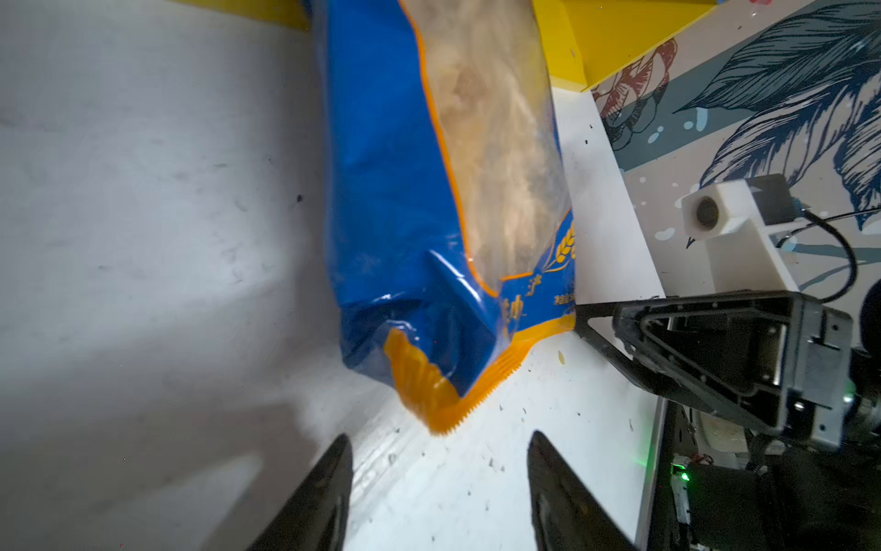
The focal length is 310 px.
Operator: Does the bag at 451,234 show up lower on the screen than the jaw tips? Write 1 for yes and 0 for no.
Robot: 0
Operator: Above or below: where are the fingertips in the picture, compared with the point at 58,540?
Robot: above
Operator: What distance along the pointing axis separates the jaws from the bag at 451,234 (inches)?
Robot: 0.6 inches
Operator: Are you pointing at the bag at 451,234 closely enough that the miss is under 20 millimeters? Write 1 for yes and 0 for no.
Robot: 0
